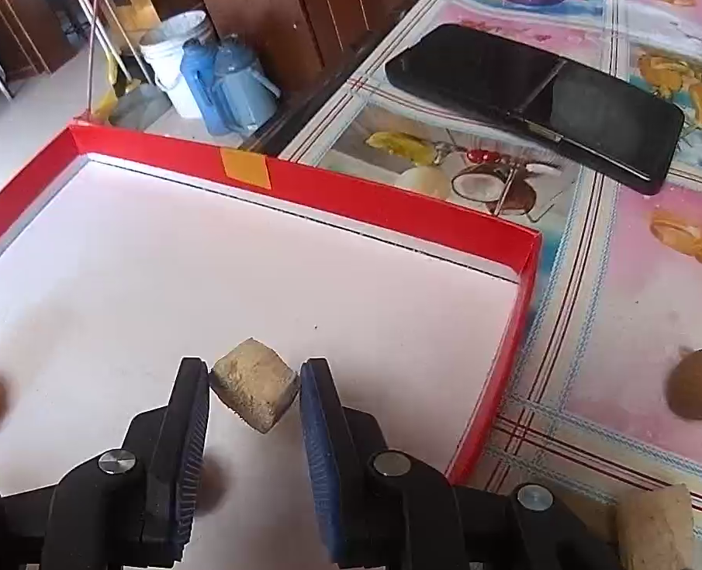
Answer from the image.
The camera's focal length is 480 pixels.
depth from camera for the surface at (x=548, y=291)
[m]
Its depth is about 0.175 meters.
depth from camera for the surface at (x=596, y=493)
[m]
Its depth is about 0.128 meters.
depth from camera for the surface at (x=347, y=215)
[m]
Its depth is about 0.189 meters.
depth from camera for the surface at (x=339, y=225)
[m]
Its depth is about 0.195 meters.
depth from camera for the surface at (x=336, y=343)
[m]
Its depth is about 0.167 meters.
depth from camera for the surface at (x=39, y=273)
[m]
Its depth is about 0.204 meters.
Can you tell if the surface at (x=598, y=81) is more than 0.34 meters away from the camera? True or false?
False
